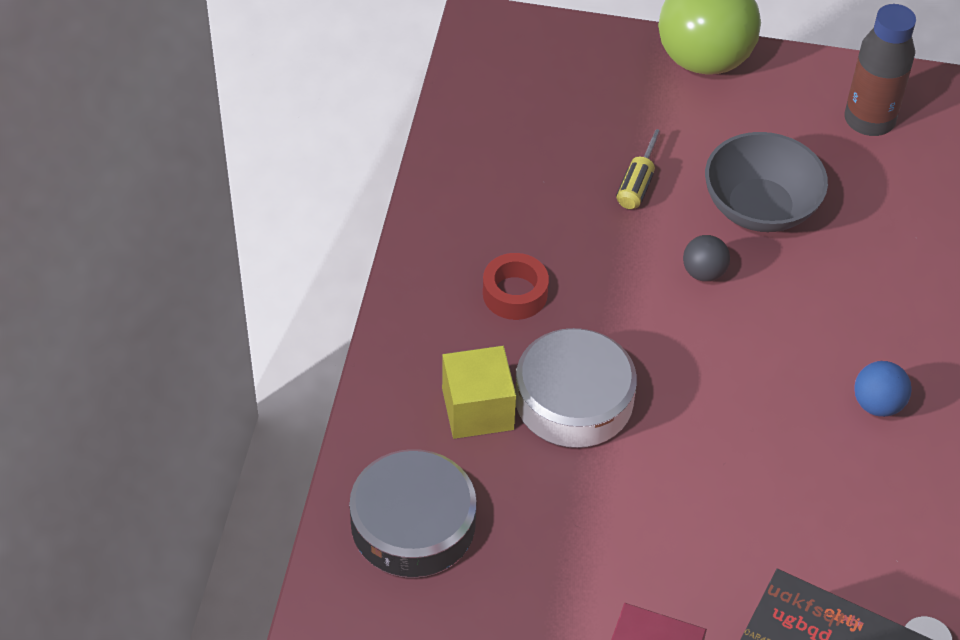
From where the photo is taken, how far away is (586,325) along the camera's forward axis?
4.685 feet

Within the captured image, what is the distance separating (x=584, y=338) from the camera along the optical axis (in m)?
1.38

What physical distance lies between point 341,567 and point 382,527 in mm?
46

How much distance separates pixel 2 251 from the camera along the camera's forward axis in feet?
4.26

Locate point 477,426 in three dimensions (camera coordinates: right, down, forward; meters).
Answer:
(-0.002, 0.075, 1.357)

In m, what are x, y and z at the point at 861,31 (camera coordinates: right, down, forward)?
(0.523, -0.396, 2.647)

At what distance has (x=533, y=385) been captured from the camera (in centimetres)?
135.1

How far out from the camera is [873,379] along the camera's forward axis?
1358 millimetres

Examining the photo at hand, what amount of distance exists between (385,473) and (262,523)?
0.88 meters

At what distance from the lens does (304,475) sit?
219.2 cm

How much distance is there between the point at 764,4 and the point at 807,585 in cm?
157.6

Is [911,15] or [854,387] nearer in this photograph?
[854,387]

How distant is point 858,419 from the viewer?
1.38 m

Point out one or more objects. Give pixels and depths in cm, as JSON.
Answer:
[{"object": "bowl", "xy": [765, 181], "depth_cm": 151.2}]

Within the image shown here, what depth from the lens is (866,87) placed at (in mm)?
1513

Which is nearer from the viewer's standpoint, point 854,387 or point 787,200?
point 854,387

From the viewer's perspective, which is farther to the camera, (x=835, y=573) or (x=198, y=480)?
(x=198, y=480)

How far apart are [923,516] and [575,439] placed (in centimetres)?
24.6
